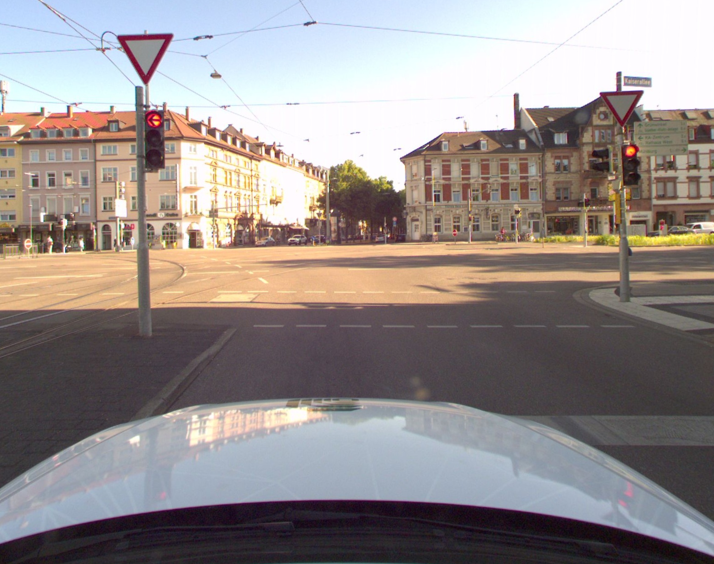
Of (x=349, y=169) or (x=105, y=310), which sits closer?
(x=105, y=310)

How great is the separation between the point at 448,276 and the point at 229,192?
55.9 m

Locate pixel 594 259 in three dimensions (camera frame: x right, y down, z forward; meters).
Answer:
(10.27, -1.08, 20.56)

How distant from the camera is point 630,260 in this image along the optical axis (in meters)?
20.1

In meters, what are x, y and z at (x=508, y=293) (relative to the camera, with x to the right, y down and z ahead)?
(3.47, 0.22, 10.83)

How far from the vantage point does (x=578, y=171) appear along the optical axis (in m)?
58.7

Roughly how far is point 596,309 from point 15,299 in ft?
40.3

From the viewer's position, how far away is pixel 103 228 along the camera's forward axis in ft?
183

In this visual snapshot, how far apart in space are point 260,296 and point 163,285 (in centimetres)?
394

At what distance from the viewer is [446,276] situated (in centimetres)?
1429

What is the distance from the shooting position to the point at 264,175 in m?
75.5

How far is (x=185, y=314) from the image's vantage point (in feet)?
25.3

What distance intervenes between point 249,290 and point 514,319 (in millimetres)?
6074

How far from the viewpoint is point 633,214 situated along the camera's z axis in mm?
59848

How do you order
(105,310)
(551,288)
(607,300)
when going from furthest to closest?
(551,288) > (607,300) > (105,310)

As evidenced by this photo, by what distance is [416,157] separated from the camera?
190 ft

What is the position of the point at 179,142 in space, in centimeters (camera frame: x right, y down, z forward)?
(-2310, -1786, 5445)

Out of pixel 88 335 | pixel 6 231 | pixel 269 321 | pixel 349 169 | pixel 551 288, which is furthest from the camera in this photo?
pixel 349 169

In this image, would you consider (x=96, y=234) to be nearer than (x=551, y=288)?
No

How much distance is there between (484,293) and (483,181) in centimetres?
5045

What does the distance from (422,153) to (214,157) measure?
28.3 meters

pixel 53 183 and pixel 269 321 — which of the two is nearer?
pixel 269 321

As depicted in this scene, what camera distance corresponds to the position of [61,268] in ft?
61.0
